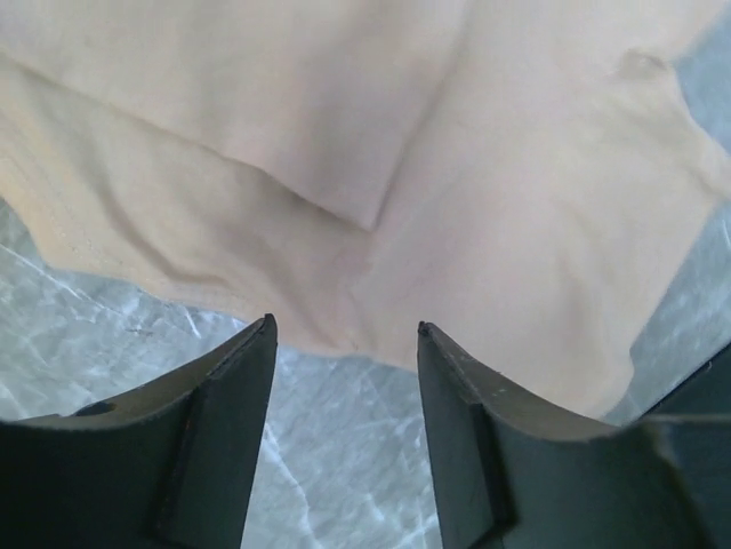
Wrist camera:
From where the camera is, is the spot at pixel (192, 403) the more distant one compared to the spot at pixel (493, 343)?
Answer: No
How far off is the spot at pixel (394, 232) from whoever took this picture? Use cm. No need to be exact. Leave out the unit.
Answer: 23
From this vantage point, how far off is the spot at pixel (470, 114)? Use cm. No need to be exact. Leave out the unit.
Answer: 22
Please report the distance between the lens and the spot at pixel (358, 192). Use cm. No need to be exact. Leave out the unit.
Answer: 22
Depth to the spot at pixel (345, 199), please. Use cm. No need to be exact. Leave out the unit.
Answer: 22
